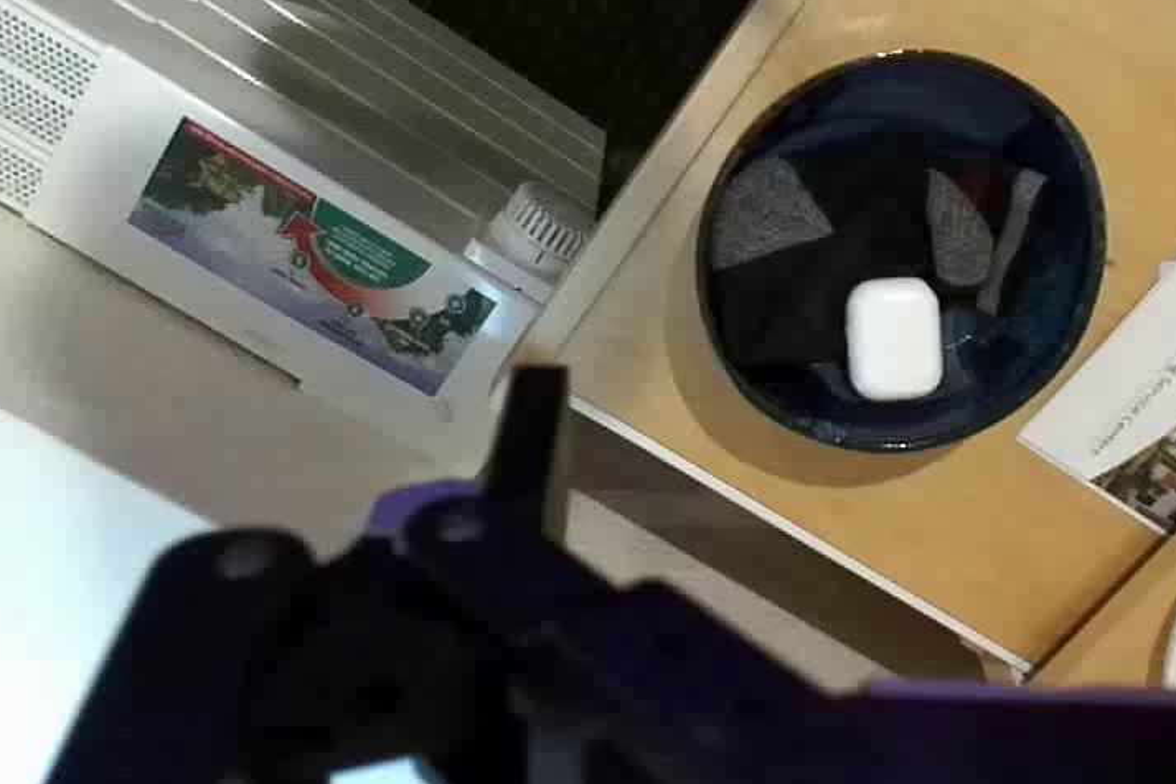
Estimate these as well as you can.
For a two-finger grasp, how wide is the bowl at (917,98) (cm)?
Looks like 19.5 cm.
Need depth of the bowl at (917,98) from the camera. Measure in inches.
It's roughly 22.8 in from the lens.
